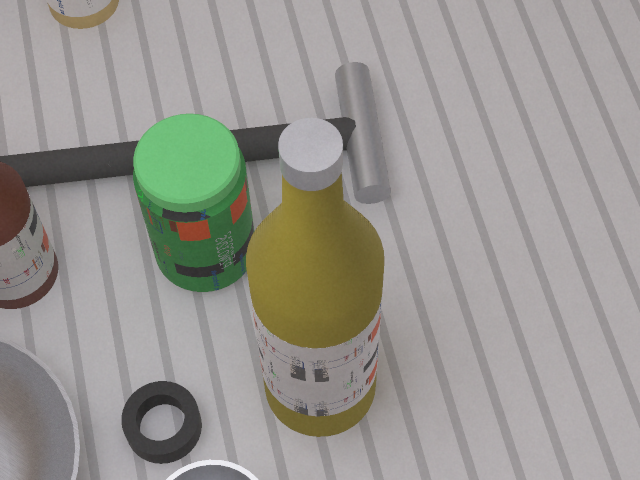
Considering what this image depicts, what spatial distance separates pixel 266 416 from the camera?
81.6 centimetres

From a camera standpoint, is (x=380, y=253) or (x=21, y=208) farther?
(x=21, y=208)

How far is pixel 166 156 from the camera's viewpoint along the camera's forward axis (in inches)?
30.07

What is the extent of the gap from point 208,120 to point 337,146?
0.762 feet

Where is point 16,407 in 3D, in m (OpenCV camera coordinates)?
(-0.203, 0.112, 0.810)

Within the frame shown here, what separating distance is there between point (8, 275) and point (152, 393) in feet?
0.41

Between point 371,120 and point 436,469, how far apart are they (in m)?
0.26

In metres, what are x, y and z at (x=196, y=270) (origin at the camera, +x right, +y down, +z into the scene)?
(-0.084, 0.021, 0.824)

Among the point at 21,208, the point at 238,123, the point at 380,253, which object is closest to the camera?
the point at 380,253

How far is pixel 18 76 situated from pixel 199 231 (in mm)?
268

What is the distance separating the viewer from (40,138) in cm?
92.5

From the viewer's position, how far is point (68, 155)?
0.89 metres

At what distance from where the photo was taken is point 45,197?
900mm

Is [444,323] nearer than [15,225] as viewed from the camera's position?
No

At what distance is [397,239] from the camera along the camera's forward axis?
878 mm

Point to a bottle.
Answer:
[316, 290]

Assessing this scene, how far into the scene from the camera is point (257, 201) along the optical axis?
0.90 metres

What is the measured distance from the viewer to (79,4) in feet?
3.11
